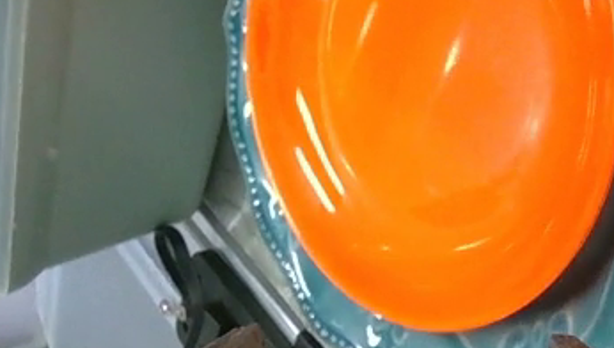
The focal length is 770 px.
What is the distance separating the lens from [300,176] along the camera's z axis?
27.4 centimetres

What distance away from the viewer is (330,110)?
10.34 inches

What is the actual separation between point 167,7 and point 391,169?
0.12m

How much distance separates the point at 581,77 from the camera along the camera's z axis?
0.18 m

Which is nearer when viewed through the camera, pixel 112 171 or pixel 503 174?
pixel 503 174

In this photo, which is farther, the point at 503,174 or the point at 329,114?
the point at 329,114

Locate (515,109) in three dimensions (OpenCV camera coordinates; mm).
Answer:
(56, -18, 204)

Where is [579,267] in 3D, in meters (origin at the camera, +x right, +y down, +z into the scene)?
(0.075, 0.025, 0.202)

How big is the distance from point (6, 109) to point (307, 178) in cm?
11.5

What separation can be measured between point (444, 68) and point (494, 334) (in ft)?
0.27

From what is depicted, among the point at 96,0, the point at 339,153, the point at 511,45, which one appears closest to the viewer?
the point at 511,45

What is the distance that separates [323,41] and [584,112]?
0.338 ft

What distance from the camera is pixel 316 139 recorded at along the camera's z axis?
0.27 metres

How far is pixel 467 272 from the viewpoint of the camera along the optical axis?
0.714 feet

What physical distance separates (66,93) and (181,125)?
0.215 ft

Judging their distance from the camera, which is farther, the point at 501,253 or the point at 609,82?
the point at 501,253

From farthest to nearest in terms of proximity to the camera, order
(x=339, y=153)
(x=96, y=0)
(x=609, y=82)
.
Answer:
(x=96, y=0) → (x=339, y=153) → (x=609, y=82)

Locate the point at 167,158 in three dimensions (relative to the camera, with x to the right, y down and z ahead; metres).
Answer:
(-0.063, -0.006, 0.377)

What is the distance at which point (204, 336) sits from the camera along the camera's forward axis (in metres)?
0.42

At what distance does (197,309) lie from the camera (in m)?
0.42

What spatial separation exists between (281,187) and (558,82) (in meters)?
0.12

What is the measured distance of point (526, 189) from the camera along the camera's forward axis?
20.1cm

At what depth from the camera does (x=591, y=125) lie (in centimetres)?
17.9
